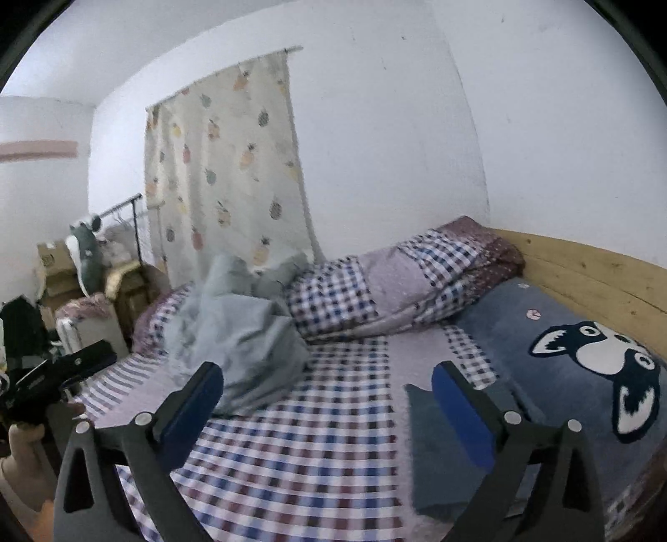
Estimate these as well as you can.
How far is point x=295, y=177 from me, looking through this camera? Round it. around 1.3m
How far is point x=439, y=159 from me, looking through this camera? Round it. around 1.2m
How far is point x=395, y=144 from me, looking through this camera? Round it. around 1.2m
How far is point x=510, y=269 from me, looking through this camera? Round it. around 0.9m
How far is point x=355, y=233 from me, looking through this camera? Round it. around 1.4m
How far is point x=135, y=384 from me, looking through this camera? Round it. around 0.8m
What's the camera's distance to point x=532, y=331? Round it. around 0.6m
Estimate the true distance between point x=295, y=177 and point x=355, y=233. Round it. around 0.5m
